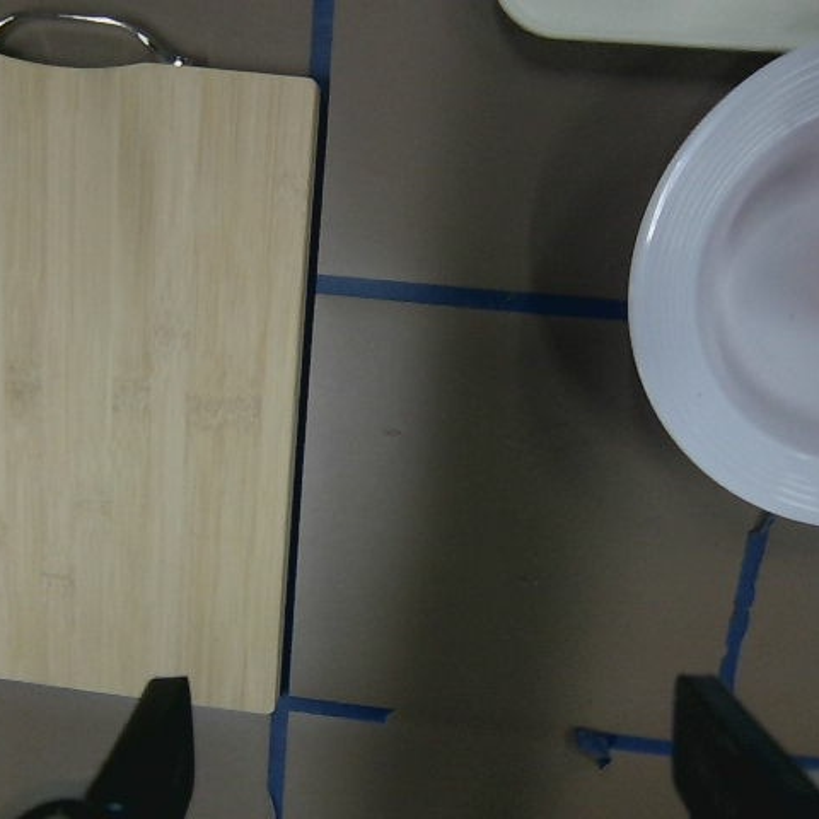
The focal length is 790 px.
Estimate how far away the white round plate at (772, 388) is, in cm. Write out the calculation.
Real size ≈ 20.2 cm
Opposite edges: (767, 65), (767, 509)
Apparent size = 509 − 65 = 444 px
Distance from the camera = focal length × real size ÷ apparent size = 790 × 20.2 ÷ 444 = 35.9 cm
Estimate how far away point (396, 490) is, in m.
0.43
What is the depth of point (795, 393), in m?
0.38
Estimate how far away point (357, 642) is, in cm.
44.9
